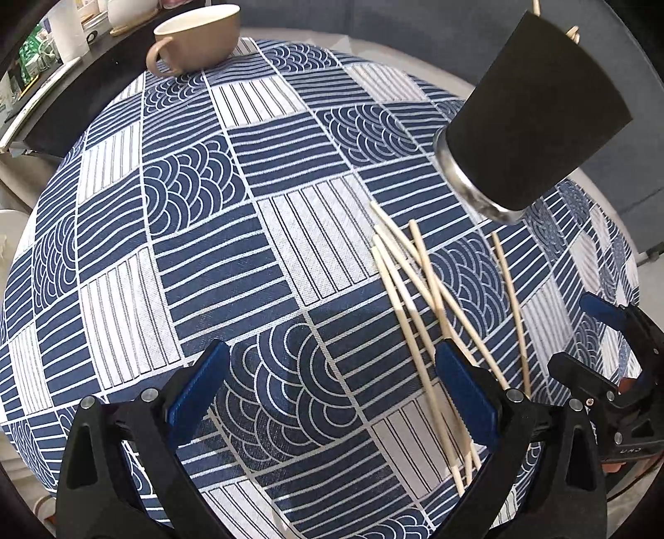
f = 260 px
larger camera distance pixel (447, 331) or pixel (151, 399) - Pixel (447, 331)
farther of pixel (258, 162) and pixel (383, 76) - Pixel (383, 76)
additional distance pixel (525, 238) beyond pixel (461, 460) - 68 mm
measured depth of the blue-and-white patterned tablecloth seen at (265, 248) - 146 mm
